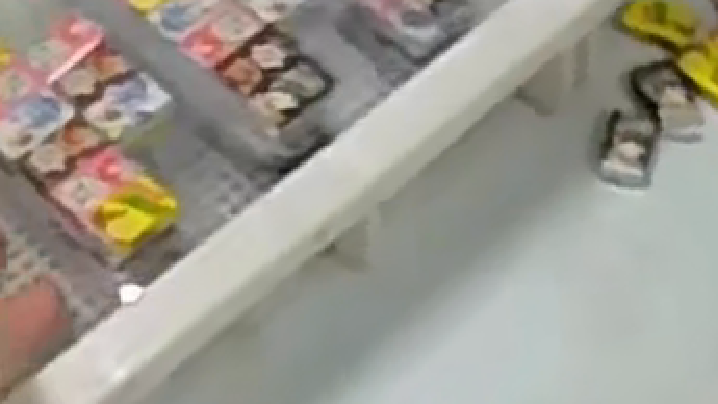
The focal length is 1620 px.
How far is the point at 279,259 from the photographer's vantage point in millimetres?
482

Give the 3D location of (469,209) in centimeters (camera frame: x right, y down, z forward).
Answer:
(3.8, 0.2, 56.4)

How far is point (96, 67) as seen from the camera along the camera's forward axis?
1.731 ft

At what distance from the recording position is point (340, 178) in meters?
0.49

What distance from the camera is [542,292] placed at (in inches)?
21.44

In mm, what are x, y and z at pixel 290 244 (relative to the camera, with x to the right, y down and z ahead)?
(-20, 13, 483)

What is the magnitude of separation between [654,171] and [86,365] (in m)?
0.21

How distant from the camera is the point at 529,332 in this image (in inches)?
21.25

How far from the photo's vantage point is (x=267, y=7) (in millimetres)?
538

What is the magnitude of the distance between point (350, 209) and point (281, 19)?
0.08m

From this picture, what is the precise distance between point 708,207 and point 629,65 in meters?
0.07

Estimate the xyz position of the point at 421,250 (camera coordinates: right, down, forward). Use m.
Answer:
(0.021, 0.017, 0.557)

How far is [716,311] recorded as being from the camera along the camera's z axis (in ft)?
1.76

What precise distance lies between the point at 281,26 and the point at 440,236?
0.09m

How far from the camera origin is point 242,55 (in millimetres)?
529

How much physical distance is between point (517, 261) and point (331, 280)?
63 millimetres

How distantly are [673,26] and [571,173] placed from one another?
0.08m

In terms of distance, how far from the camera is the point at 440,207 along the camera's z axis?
565 millimetres
